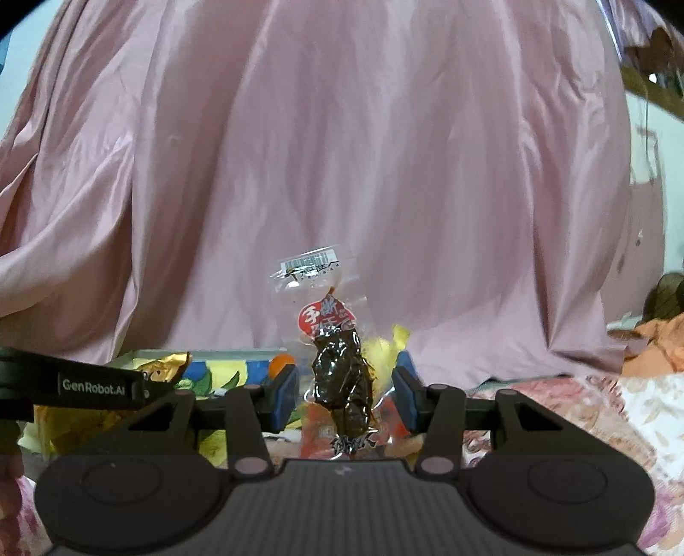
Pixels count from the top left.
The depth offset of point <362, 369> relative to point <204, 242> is -264 millimetres.
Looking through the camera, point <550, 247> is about 407 millimetres away.
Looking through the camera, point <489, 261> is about 419 millimetres away.
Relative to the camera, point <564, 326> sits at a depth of 410 millimetres.
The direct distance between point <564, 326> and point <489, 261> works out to 170 millimetres.
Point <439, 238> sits 390 millimetres from the camera.
